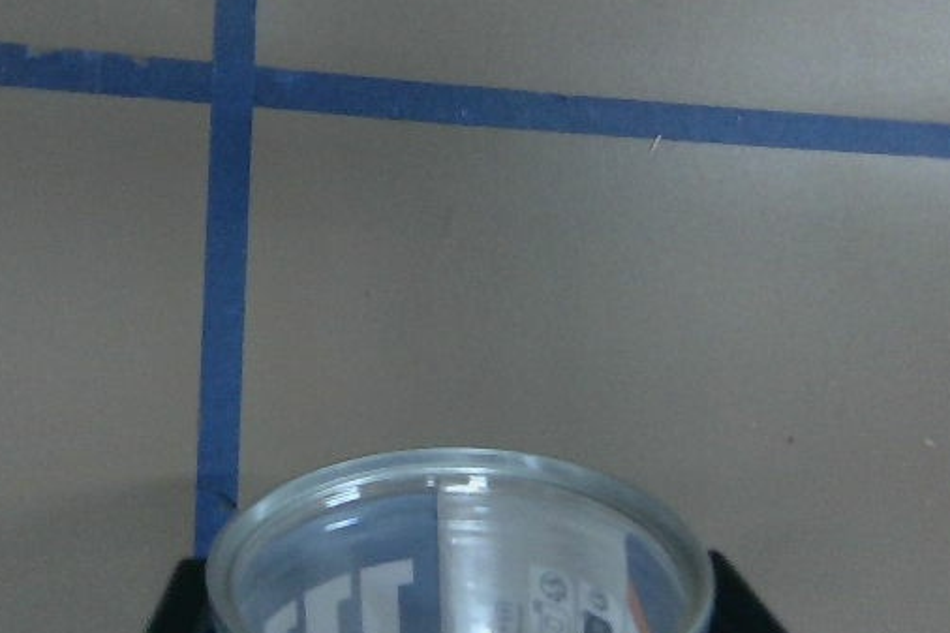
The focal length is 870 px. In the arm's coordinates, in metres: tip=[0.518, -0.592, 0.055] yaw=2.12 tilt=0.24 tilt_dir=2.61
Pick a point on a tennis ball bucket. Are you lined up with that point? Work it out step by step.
Tennis ball bucket: at (445, 585)
Spot straight below the gripper: (435, 575)
Error right in the picture ≈ 0.002 m
Error up in the picture ≈ -0.002 m
Picture right, in the arm's axes = (cos(yaw), sin(yaw)) = (cos(2.12), sin(2.12)) = (-0.522, 0.853)
Picture up, in the arm's axes = (-sin(yaw), cos(yaw)) = (-0.853, -0.522)
Move = error right × picture right + error up × picture up = 0.002 × (-0.522, 0.853) + (-0.002) × (-0.853, -0.522) = (0.001, 0.003) m
Target = tip + move = (0.518, -0.592) + (0.001, 0.003) = (0.519, -0.589) m
Length of the move = √(0.001² + 0.003²) = 0.003 m
Lined up (within 0.02 m)? 0.003 < 0.02, so yes
